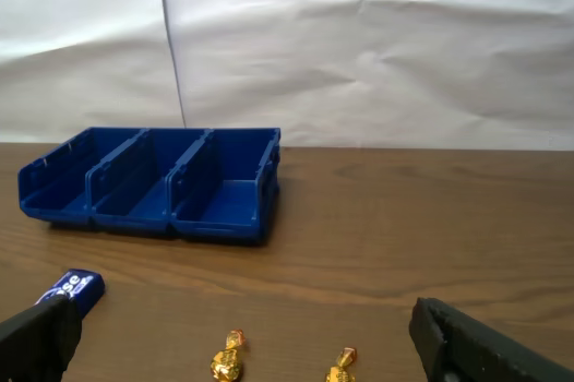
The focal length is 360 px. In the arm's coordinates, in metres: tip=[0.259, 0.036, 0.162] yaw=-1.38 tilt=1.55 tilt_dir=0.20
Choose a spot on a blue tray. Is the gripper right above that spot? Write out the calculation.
Blue tray: pixel (155, 180)
Going straight down, the gripper lands: below the image
Gap right in the image: about -0.159 m
Gap up in the image: about 0.383 m
Image right, in the arm's axes = (cos(yaw), sin(yaw)) = (cos(-1.38), sin(-1.38)) = (0.190, -0.982)
Image up, in the arm's axes = (-sin(yaw), cos(yaw)) = (0.982, 0.190)
Move = gap right * image right + gap up * image up = -0.159 * (0.190, -0.982) + 0.383 * (0.982, 0.190) = (0.346, 0.229) m
Goal = tip + move = (0.259, 0.036) + (0.346, 0.229) = (0.605, 0.265) m
Distance to move = sqrt(0.346^2 + 0.229^2) = 0.415 m
Lined up (within 0.02 m)? 0.415 >= 0.02, so no
